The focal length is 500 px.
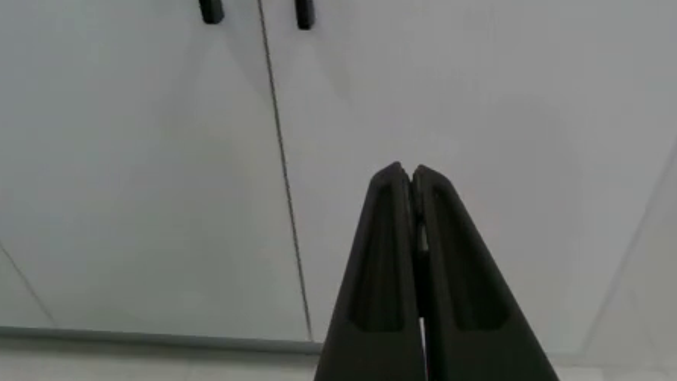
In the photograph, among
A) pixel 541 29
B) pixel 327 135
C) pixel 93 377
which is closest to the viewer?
pixel 541 29

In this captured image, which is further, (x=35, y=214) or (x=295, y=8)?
(x=35, y=214)

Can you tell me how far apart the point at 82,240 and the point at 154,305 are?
0.127 m

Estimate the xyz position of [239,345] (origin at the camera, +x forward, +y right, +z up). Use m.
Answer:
(0.792, -0.152, -0.243)

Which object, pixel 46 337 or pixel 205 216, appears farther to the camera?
pixel 46 337

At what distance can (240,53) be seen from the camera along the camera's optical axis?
443 mm

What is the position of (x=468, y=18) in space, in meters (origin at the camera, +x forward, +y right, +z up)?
(0.396, 0.105, 0.137)

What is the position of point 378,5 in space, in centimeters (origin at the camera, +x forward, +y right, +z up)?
(40.1, 3.3, 14.8)

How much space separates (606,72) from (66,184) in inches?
22.05

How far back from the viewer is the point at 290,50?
1.427 ft

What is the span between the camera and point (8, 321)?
2.548ft

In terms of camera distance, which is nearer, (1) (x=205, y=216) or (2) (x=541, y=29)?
(2) (x=541, y=29)

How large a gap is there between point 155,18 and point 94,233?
30.0 cm

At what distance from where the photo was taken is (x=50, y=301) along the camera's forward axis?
72.8cm

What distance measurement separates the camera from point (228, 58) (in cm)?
44.8

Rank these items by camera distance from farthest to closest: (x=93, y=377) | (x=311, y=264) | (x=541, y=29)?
(x=93, y=377) > (x=311, y=264) > (x=541, y=29)

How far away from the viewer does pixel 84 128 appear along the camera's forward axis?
0.524 metres

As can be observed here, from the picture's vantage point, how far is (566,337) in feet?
2.022

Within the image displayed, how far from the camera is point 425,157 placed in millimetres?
478

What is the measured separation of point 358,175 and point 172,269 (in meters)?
0.286

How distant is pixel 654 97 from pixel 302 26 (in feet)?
0.996

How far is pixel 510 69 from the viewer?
414 mm

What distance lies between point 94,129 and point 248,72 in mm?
184
